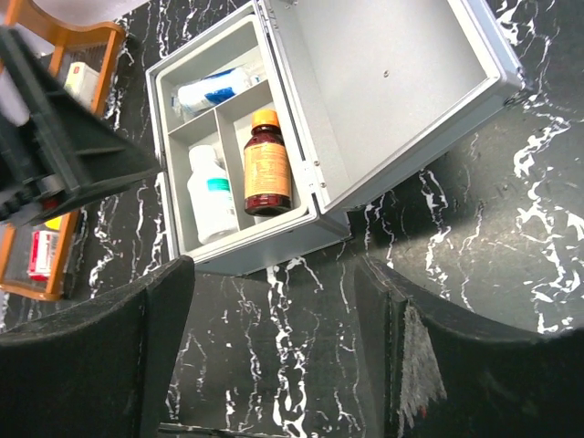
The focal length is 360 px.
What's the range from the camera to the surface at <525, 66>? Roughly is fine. That's 14 in.
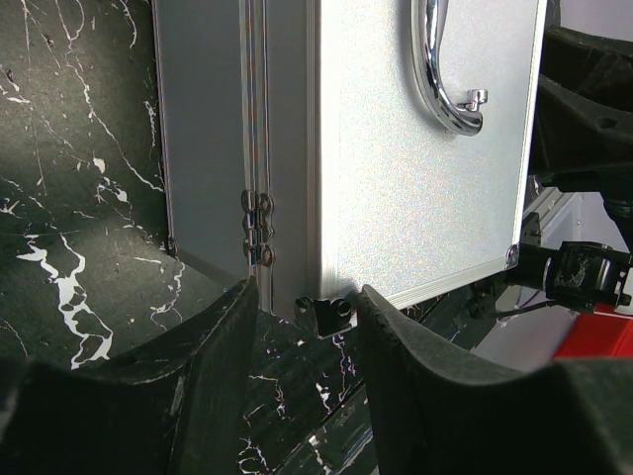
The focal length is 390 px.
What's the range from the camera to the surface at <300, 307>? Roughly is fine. That's 5 in.
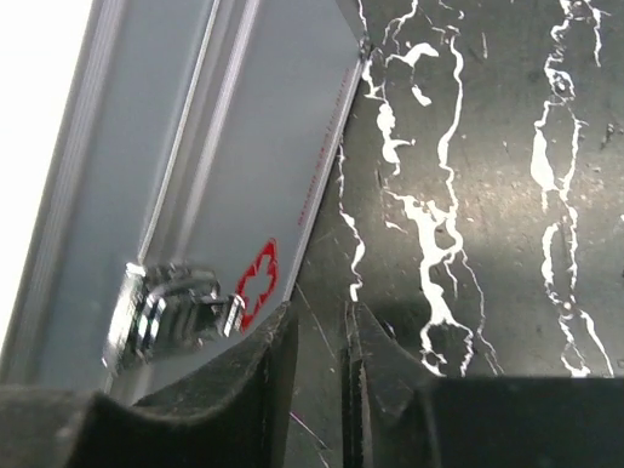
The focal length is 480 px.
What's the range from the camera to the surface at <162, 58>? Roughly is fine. That's 4 in.
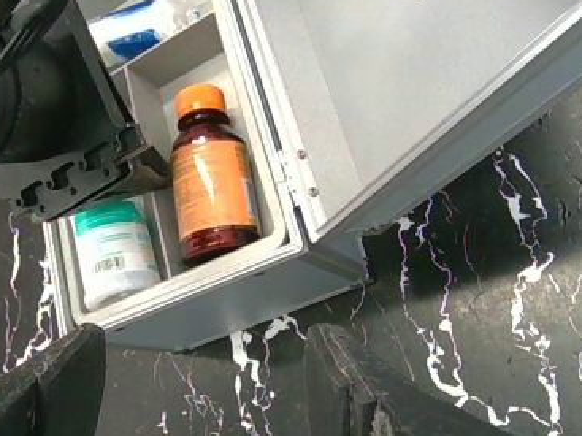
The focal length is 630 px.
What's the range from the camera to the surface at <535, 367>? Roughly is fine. That's 14 in.
